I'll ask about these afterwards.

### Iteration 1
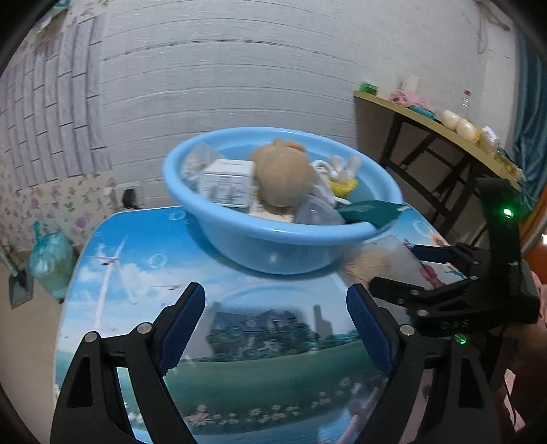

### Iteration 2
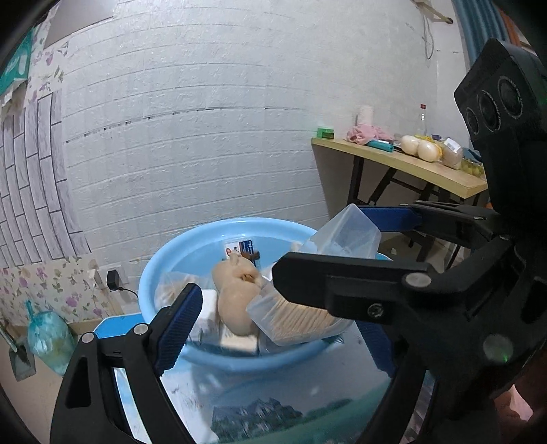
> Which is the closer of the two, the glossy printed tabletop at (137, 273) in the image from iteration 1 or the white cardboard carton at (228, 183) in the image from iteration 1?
The white cardboard carton
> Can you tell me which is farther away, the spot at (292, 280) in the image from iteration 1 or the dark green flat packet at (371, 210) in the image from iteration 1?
The spot at (292, 280) in the image from iteration 1
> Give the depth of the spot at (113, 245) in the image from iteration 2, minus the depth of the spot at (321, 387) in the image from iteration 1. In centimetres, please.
45.1 centimetres
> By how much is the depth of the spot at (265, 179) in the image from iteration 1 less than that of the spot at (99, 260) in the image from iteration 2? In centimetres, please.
42.6 centimetres
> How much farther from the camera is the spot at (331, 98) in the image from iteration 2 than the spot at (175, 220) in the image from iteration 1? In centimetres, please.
43.5 centimetres
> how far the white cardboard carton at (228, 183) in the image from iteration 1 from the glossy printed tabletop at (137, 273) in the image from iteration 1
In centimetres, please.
Roughly 14.7 centimetres
